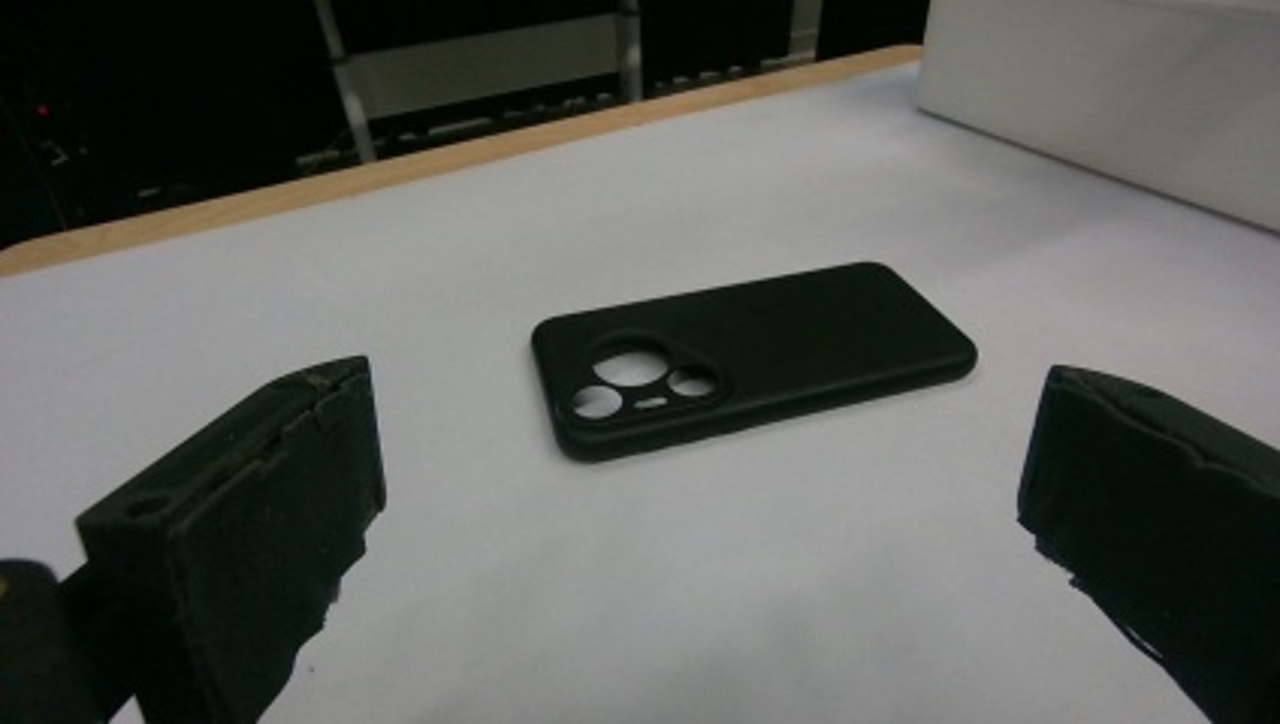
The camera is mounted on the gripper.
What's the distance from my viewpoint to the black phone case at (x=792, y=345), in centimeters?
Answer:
About 25.3 cm.
